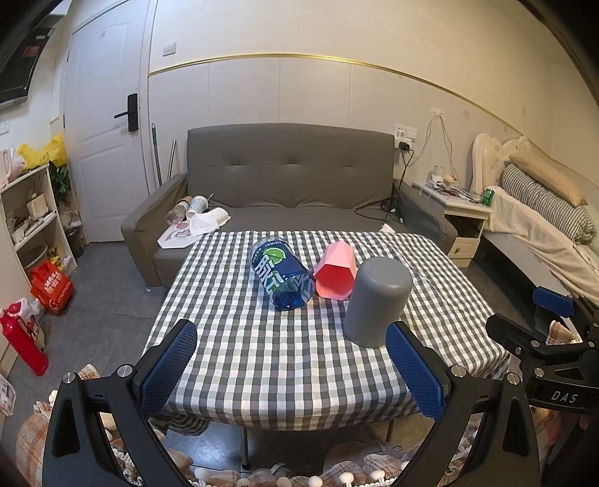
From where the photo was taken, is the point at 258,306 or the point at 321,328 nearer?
the point at 321,328

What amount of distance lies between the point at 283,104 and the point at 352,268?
1116mm

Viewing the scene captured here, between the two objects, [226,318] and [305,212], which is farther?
[305,212]

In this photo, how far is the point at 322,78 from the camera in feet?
3.217

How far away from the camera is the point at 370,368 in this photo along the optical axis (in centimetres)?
24.2

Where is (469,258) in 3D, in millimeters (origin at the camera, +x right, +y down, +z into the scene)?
(1233, 14, 1256)

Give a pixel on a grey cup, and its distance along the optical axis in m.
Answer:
(376, 301), 0.232 m

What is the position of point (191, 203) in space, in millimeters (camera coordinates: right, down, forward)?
(-510, -266, 1069)

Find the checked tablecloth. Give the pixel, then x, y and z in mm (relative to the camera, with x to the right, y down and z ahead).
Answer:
(292, 356), at (0, 120, 259)

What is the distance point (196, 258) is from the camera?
425mm

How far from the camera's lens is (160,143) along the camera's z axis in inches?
43.47

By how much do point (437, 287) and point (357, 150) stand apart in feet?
3.195

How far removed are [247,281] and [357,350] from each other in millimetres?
205

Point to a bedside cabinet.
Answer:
(464, 221)

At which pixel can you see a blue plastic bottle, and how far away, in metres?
[282,275], 0.294 metres

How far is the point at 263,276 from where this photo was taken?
0.320m

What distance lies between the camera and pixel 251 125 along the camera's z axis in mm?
1055

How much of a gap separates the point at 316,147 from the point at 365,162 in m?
0.280

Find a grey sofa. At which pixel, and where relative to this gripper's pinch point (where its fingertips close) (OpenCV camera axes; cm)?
(292, 187), offset (0.1, -39.5, 104.5)

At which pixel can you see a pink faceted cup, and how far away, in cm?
(335,275), 33.1 cm

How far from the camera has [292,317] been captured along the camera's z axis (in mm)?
314

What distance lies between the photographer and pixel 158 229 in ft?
2.945

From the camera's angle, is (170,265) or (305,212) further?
(305,212)
